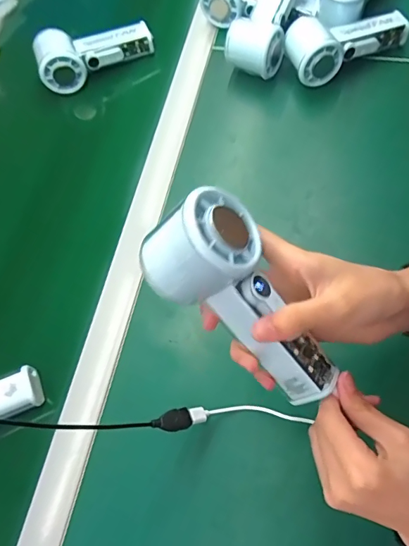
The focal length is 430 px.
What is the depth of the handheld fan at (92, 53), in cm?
58.5
